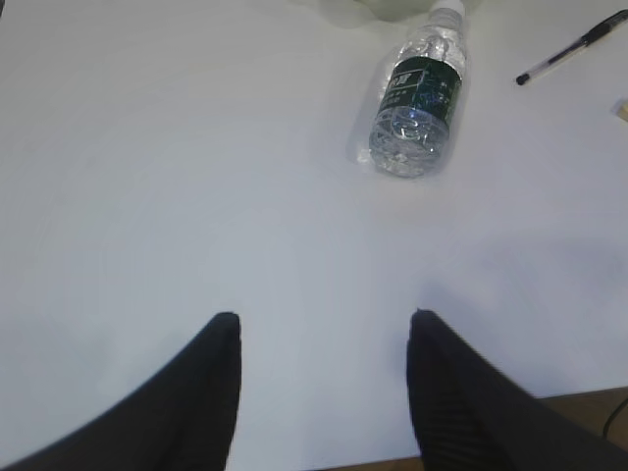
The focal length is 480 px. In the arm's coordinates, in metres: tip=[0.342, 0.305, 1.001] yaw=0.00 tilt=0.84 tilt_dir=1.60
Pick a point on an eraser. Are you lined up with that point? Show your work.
Eraser: at (623, 110)
Going straight down, the gripper lands at: (330, 423)
Offset right in the image: about 0.259 m
Offset up in the image: about 0.254 m
Image right, in the arm's axes = (cos(yaw), sin(yaw)) = (cos(0.00), sin(0.00)) = (1.000, 0.000)
Image up, in the arm's axes = (-sin(yaw), cos(yaw)) = (0.000, 1.000)
Move = offset right * image right + offset up * image up = 0.259 * (1.000, 0.000) + 0.254 * (0.000, 1.000) = (0.259, 0.254) m
Target = tip + move = (0.342, 0.305) + (0.259, 0.254) = (0.601, 0.559) m
Length of the move = sqrt(0.259^2 + 0.254^2) = 0.363 m
Lined up (within 0.02 m)? 0.363 >= 0.02, so no
